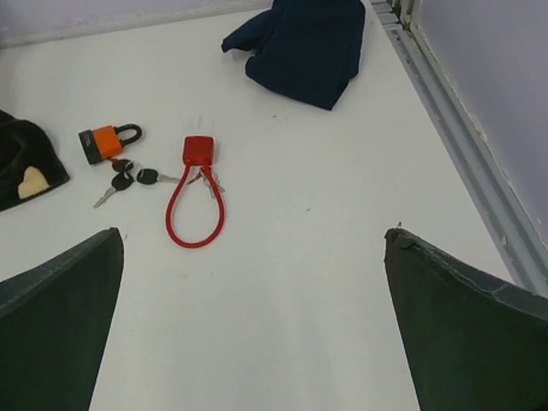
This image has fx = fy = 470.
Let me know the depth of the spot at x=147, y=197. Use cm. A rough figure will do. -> 51cm
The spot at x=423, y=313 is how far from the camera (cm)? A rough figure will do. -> 12cm
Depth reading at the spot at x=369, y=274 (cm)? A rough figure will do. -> 44cm
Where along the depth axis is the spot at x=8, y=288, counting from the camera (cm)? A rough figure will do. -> 9cm
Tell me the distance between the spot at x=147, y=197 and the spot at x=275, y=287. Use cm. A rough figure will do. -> 18cm
